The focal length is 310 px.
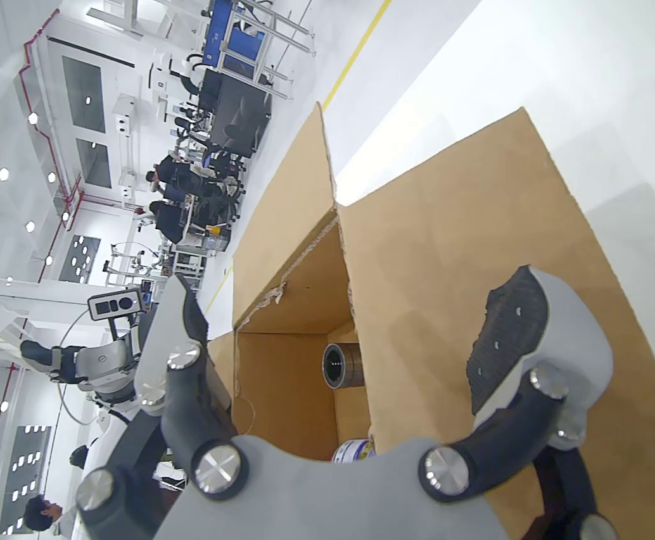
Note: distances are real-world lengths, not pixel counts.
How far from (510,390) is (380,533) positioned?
4.4cm

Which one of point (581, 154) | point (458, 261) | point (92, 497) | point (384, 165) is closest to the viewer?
point (92, 497)

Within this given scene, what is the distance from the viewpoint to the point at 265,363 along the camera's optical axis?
0.448m

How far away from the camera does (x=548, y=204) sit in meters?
0.137

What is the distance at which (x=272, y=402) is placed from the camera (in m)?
0.430

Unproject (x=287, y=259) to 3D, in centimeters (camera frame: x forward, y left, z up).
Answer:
(29.7, 3.8, 1.0)

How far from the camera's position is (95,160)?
19.220 feet

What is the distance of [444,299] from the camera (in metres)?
0.164

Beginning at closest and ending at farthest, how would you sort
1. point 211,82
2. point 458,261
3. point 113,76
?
1. point 458,261
2. point 211,82
3. point 113,76

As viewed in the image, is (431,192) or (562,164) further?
(562,164)

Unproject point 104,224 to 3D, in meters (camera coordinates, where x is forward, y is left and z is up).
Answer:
(5.995, 4.332, 0.888)

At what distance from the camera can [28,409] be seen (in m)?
5.188

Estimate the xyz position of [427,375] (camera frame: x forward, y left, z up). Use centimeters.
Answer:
(16.1, -5.4, -5.7)

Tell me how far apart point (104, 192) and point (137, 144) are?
4.113 feet

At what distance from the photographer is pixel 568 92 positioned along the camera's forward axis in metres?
0.222

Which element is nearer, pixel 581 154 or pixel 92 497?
pixel 92 497

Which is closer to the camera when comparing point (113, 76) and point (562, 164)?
point (562, 164)

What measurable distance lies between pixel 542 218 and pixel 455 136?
0.797 ft

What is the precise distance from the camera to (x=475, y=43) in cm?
32.5

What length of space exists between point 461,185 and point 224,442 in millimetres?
166

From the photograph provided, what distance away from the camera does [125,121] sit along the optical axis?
17.462 ft

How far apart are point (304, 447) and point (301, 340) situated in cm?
15.1
